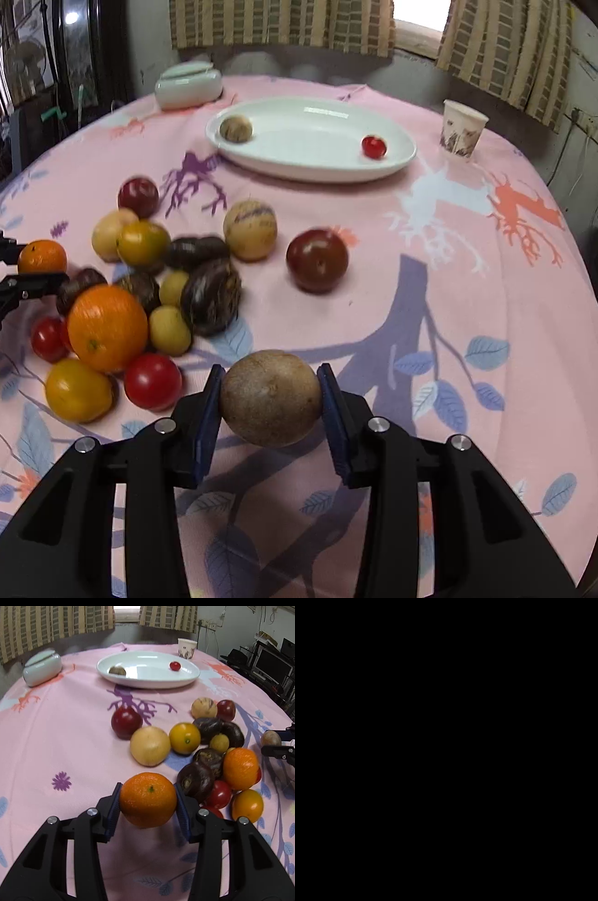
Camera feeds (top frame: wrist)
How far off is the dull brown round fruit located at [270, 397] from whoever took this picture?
Approximately 3.8 inches
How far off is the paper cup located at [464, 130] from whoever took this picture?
Approximately 11.8 inches
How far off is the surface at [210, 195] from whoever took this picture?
Approximately 9.2 inches
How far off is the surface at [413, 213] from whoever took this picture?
Approximately 9.7 inches
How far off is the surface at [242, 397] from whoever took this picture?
Approximately 3.9 inches
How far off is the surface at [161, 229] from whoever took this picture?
Approximately 7.0 inches
